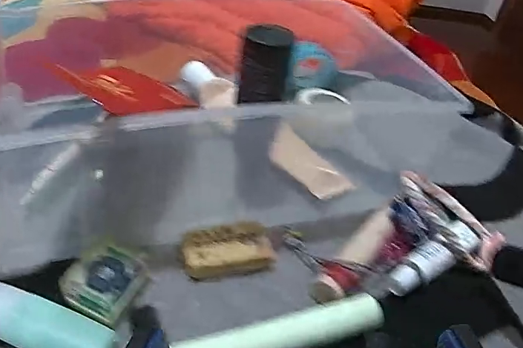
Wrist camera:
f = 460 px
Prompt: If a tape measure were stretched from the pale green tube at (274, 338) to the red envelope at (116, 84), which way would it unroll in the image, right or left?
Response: Left.

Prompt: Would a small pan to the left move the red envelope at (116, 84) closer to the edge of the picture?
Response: No.

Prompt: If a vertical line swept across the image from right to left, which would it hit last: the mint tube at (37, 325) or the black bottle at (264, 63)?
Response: The mint tube.

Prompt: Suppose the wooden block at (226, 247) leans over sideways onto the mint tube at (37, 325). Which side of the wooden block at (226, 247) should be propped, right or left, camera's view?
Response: Left.

